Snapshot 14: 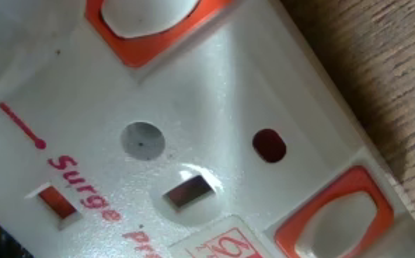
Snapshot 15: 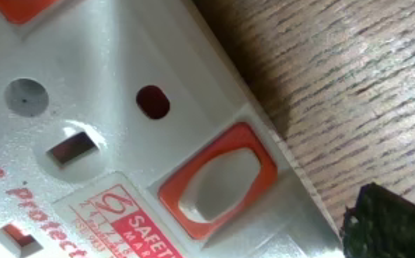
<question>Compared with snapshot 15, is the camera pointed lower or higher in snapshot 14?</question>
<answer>Higher</answer>
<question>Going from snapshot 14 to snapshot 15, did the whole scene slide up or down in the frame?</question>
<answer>Up</answer>
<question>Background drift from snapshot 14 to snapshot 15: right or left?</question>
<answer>Left</answer>
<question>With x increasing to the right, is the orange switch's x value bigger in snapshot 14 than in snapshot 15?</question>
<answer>Yes</answer>
